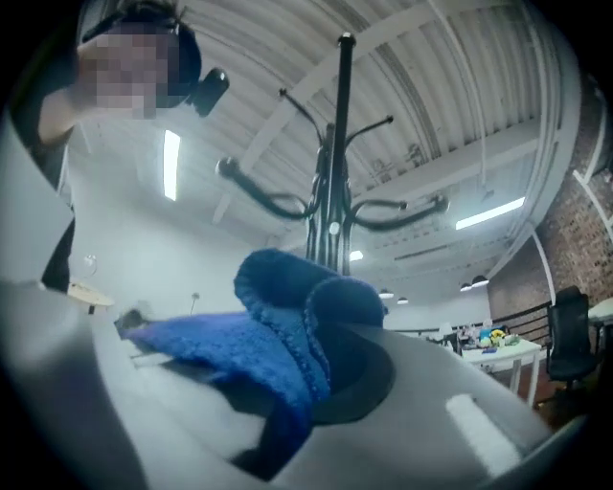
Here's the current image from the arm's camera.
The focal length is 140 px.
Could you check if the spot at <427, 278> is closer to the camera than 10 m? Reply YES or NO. YES
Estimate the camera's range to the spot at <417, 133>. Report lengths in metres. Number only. 1.18
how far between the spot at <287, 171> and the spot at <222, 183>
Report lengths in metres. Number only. 1.23
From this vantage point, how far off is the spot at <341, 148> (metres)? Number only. 0.15
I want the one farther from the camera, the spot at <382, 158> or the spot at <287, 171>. spot at <287, 171>
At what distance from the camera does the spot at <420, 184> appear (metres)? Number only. 1.47
